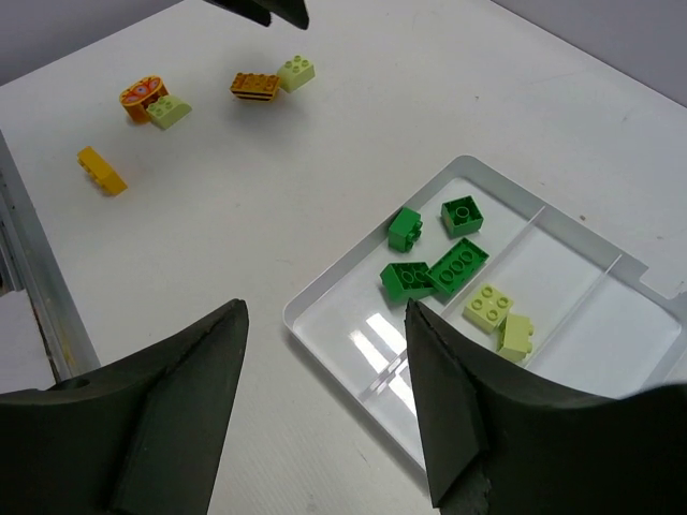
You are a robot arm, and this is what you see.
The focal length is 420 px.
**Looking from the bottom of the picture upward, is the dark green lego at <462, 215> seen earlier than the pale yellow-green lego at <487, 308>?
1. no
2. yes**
1

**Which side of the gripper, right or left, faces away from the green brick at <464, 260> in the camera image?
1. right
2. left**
2

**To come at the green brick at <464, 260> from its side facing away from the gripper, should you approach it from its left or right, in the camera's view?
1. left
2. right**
2

